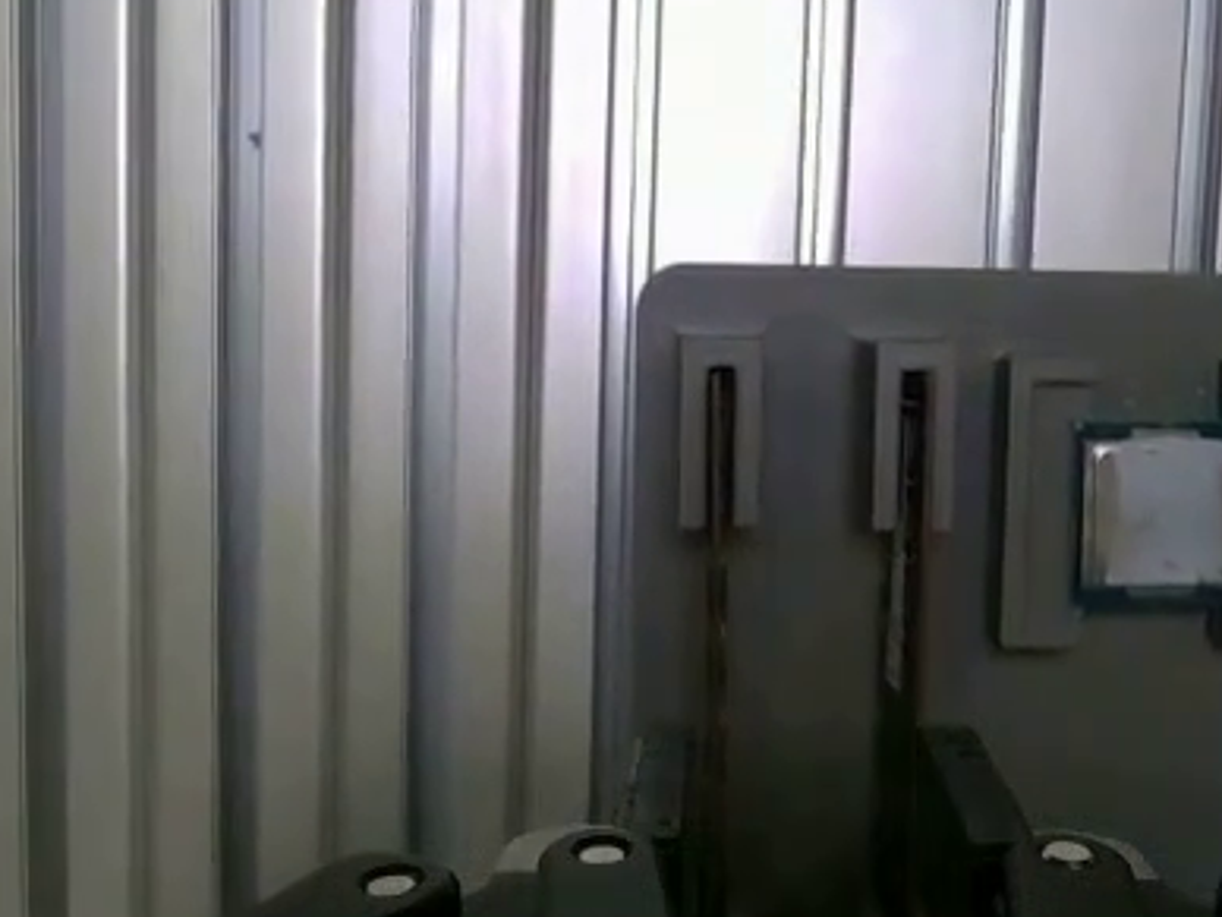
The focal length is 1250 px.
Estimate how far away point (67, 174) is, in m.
0.25
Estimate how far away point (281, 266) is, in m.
0.25
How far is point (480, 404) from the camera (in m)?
0.26
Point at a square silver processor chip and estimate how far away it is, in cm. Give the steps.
Position in the image: (1166, 490)
Edges: (1163, 430), (1163, 597)
Size in the image = 597 - 430 = 167 px
Physical size ≈ 3.3 cm
Depth = focal length * physical size / size in the image = 1250 * 3.3 / 167 = 24.7 cm
